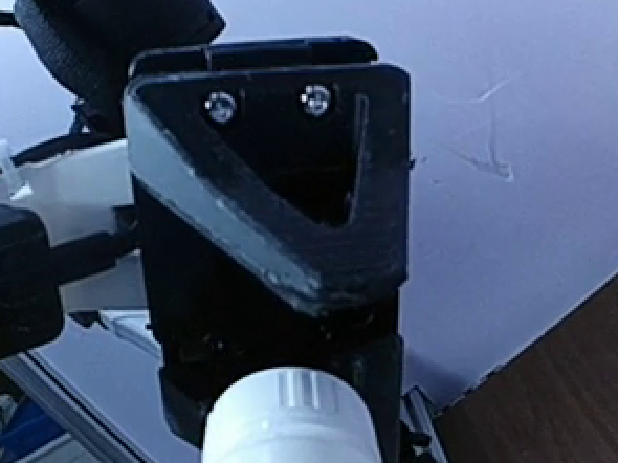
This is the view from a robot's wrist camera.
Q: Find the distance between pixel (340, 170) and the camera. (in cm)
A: That's 16.0cm.
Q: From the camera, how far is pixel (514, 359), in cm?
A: That's 67.8cm.
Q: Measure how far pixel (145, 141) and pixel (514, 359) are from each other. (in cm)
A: Best guess: 60.0cm.
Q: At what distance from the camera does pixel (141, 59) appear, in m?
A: It's 0.171m away.
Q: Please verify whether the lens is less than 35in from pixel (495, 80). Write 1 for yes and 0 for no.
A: 1
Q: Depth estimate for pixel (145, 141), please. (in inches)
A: It's roughly 5.8in from the lens.
